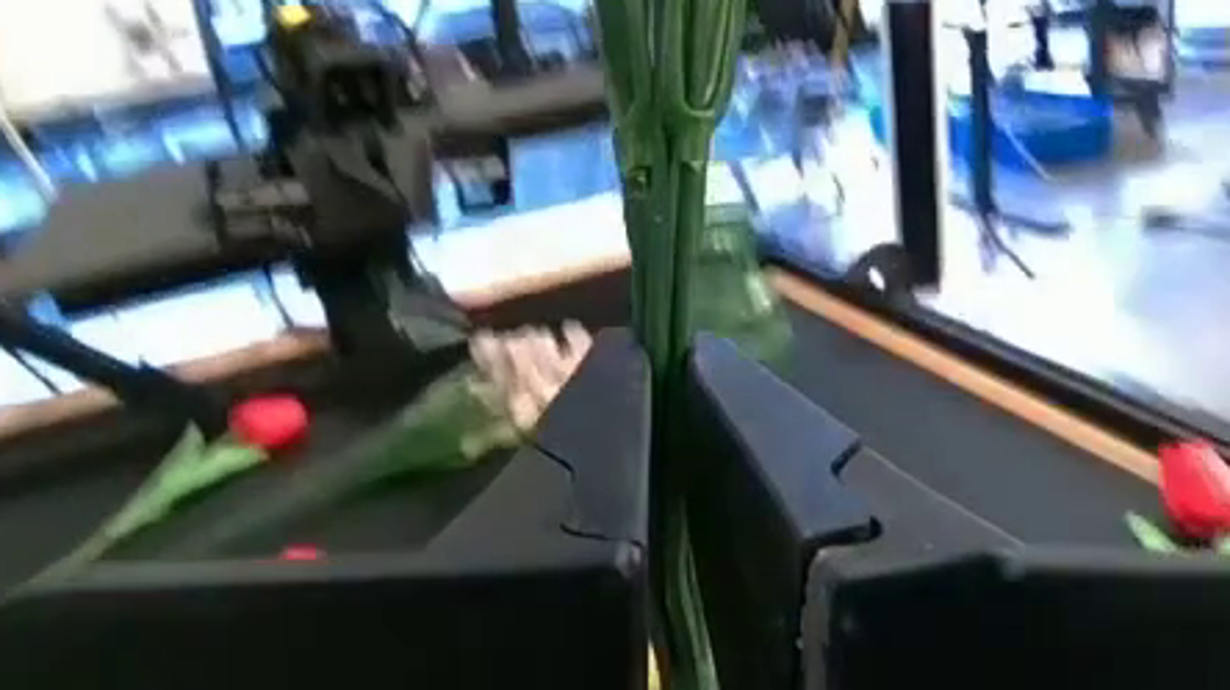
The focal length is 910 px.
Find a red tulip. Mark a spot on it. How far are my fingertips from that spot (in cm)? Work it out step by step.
Where the fingertips would meet: at (687, 373), depth ~ 10.9 cm
Red tulip: at (1211, 508), depth ~ 41.7 cm
Ahead = object depth - fingertip depth = 41.7 - 10.9 = 30.8 cm
Right of the fingertips ~ 27.4 cm
Down from the fingertips ~ 11.6 cm
Total distance = sqrt(ahead**2 + right**2 + down**2) = sqrt(30.8**2 + 27.4**2 + 11.6**2) = 42.8 cm
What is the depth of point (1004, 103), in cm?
403.6
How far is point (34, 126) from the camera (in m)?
2.865
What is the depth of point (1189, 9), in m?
4.531
